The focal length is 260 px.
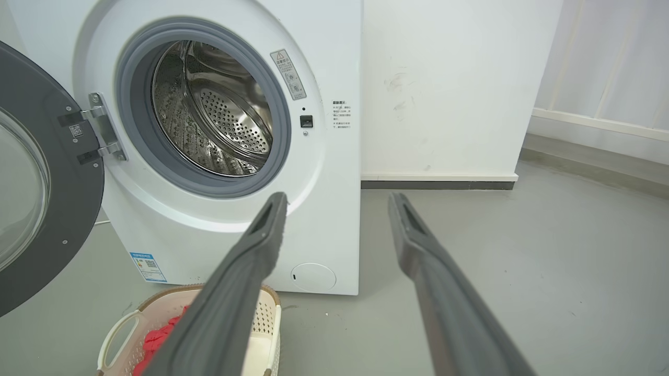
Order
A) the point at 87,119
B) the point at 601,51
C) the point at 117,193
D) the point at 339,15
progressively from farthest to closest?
1. the point at 601,51
2. the point at 117,193
3. the point at 87,119
4. the point at 339,15

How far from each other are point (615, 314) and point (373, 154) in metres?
0.859

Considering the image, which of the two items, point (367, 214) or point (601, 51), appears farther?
point (601, 51)

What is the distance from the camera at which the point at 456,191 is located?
3.699 feet

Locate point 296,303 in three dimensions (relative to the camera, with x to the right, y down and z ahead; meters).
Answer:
(-0.093, 0.314, 0.689)

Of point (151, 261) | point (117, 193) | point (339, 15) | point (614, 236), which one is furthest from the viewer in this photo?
point (614, 236)

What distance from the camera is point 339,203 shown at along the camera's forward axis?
523 millimetres

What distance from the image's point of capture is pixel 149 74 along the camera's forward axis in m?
0.503

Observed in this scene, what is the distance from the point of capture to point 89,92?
0.481 meters

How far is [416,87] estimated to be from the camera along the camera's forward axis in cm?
95.0

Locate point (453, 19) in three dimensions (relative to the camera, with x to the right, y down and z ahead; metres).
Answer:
(0.401, -0.547, 0.834)

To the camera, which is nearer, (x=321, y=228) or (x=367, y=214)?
(x=321, y=228)

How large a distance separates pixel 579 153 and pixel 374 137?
1.128 m

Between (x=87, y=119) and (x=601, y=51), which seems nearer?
(x=87, y=119)

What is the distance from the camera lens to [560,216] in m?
0.940

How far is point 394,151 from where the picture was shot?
108.1cm

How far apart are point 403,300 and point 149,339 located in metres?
0.577

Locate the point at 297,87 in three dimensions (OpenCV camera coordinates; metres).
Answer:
(-0.057, -0.166, 0.437)

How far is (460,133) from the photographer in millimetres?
1018

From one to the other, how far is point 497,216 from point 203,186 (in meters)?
0.998

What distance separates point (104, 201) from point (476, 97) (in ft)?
3.865

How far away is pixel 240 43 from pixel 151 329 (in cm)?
58.9

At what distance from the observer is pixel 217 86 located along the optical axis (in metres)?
0.810
